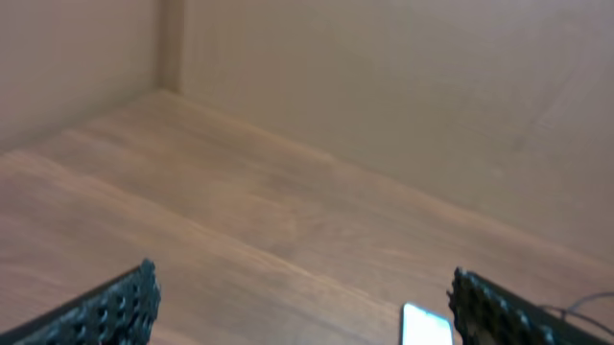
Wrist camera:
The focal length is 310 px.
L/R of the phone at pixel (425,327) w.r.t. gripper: Right.
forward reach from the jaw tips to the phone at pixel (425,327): 23.8 cm.
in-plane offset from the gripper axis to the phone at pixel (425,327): 17.2 cm to the right; 33.1 cm down.
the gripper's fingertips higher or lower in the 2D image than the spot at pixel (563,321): Higher.
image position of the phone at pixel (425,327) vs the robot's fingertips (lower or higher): Lower.
